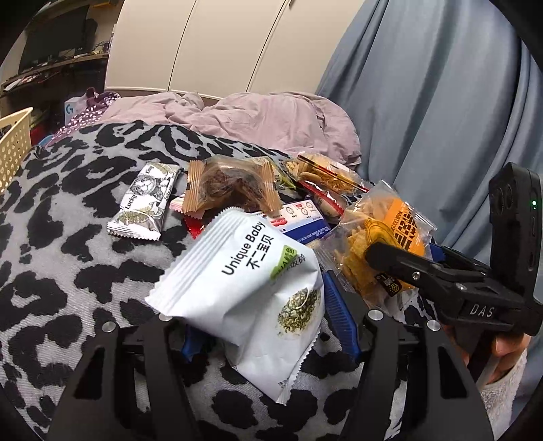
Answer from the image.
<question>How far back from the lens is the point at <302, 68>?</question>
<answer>94.4 cm.</answer>
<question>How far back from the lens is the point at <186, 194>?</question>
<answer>14.7 cm.</answer>
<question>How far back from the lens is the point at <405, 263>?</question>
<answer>9.9 cm.</answer>
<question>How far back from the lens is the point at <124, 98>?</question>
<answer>71.5 cm.</answer>
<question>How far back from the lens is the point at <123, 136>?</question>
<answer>19.5 cm.</answer>
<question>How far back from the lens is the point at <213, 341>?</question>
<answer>9.7 cm.</answer>
